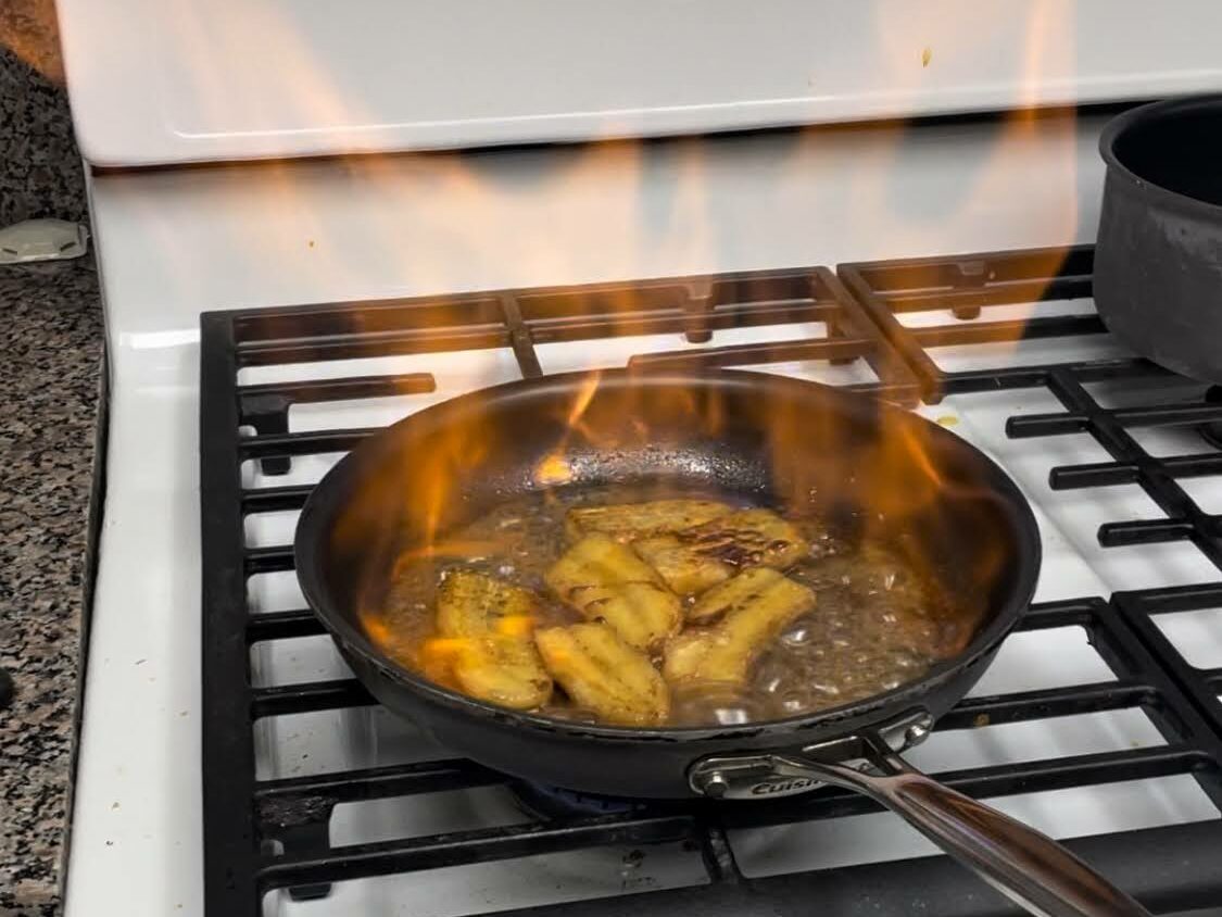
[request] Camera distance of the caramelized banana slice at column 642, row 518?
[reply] Roughly 0.972 m.
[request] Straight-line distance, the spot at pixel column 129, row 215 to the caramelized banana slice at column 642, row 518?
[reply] I'd say 0.329 m.
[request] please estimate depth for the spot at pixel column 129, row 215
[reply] About 1.136 m from the camera.
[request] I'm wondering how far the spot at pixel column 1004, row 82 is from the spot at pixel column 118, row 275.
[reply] Roughly 0.451 m in a straight line.
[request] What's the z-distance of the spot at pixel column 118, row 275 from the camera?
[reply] Roughly 1.150 m.
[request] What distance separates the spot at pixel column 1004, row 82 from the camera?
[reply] Approximately 1.176 m.
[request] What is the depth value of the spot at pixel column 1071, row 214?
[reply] The spot at pixel column 1071, row 214 sits about 1.248 m away.
